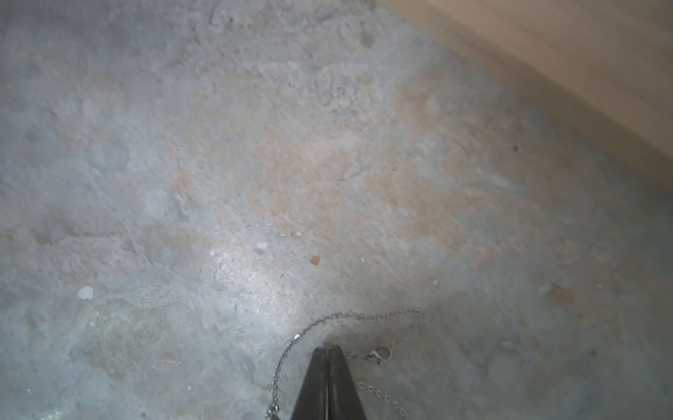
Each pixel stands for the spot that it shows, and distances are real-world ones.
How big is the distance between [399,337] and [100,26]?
0.192 m

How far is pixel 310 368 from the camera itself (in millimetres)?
82

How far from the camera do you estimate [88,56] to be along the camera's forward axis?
0.382ft

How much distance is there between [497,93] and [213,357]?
152 millimetres

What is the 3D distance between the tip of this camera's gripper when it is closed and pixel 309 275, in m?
0.031

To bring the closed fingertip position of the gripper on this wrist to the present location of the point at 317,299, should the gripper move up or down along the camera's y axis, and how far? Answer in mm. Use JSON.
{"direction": "up", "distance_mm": 20}

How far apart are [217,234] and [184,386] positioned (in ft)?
0.232

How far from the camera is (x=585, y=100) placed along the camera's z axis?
7.1cm

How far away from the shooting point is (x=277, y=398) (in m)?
0.105

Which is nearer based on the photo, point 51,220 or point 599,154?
point 599,154

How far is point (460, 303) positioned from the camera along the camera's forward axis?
9.1cm

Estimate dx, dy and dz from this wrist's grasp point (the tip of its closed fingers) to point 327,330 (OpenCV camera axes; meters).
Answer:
(0.000, -0.008, 0.004)

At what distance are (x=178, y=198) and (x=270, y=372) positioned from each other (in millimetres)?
84

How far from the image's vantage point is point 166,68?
10.9 cm

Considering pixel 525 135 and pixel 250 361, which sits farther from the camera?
pixel 250 361

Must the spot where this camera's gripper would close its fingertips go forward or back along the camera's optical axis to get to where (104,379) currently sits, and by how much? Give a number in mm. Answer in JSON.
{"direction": "forward", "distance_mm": 24}

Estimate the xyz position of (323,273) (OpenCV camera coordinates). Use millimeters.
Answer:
(-1, 20, 99)

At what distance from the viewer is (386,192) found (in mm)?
93

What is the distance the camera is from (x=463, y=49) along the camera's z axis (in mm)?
80

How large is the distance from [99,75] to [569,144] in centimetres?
20.1

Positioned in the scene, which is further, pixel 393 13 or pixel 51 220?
pixel 51 220

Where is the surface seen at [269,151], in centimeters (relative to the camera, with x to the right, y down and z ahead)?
(-2.4, -2.8, 10.1)

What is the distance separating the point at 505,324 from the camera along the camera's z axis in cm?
8.8

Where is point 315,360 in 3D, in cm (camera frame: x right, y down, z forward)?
(-0.4, 4.6, 8.5)

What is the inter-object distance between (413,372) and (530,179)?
0.264ft
